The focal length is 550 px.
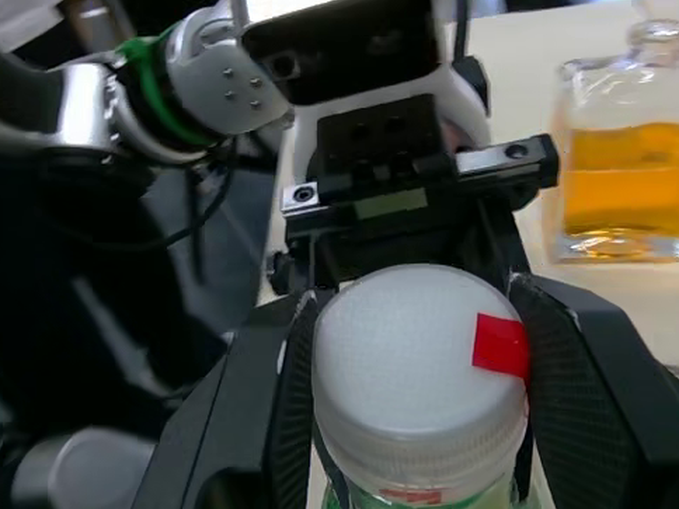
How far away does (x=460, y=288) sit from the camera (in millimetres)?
100

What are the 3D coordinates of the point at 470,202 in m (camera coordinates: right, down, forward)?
(0.034, -0.013, 0.142)

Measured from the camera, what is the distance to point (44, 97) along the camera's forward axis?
0.294 meters

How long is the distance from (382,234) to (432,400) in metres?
0.070

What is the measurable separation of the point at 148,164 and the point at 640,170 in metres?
0.264

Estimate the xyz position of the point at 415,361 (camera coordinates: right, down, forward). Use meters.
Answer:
(0.012, 0.017, 0.089)

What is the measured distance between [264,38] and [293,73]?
0.016 meters

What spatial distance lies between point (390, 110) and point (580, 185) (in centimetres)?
20.1

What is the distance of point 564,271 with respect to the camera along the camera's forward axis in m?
0.344

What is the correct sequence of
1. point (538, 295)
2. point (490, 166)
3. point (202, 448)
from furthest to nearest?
point (490, 166) > point (538, 295) > point (202, 448)

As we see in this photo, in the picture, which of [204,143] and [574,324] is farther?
[204,143]

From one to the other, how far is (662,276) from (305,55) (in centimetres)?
29.9

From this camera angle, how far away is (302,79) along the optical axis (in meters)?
0.126

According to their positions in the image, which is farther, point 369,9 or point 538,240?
point 538,240

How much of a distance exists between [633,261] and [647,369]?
1.002ft

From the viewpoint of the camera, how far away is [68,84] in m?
0.298

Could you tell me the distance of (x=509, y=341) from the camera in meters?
0.087

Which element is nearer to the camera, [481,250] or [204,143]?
[481,250]

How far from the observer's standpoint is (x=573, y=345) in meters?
0.073

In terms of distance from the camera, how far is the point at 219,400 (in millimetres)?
66

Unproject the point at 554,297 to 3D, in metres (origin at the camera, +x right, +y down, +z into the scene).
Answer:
(0.032, 0.006, 0.081)

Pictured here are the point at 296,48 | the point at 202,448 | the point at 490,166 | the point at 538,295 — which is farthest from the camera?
the point at 490,166

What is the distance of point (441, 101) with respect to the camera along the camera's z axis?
15.1cm
